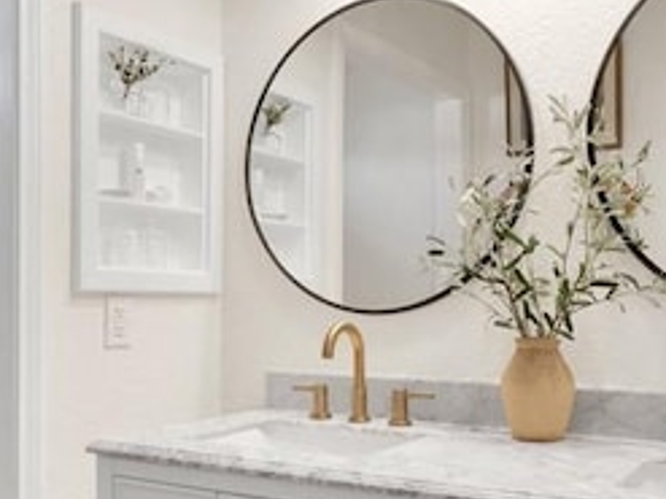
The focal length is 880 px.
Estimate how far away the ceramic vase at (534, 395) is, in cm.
180.9
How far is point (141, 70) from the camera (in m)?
2.19
